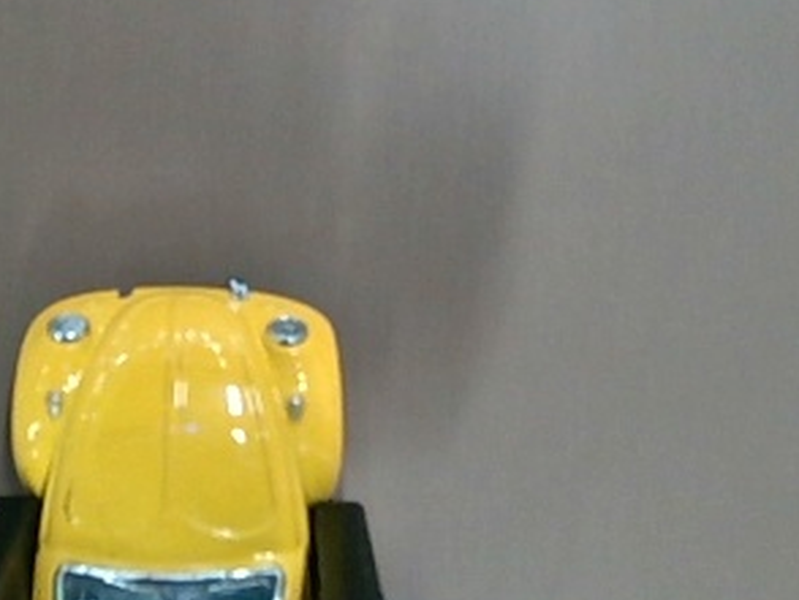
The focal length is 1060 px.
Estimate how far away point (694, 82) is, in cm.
16.3
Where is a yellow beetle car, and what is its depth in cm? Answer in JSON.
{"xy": [175, 411], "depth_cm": 13.9}
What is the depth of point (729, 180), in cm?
16.3
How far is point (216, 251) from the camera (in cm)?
16.3
